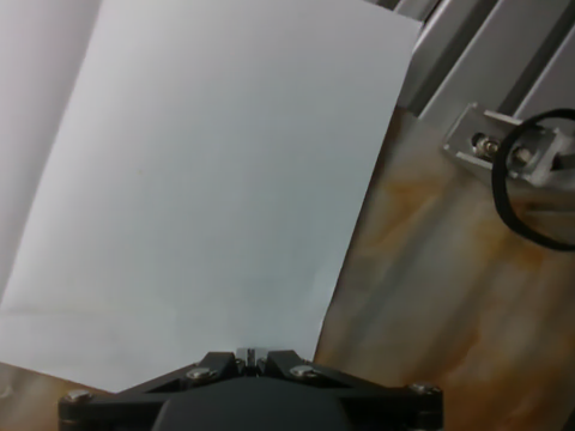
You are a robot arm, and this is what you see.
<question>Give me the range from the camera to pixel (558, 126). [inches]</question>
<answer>10.4 in from the camera.</answer>
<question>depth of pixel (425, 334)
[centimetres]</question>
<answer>Estimated at 27.3 cm.</answer>
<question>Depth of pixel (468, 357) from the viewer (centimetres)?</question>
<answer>It's about 27.6 cm away.</answer>
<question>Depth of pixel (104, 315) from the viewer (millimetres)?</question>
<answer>Depth: 251 mm.</answer>
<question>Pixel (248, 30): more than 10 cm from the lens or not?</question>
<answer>yep</answer>
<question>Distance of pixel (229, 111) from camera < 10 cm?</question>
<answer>nope</answer>
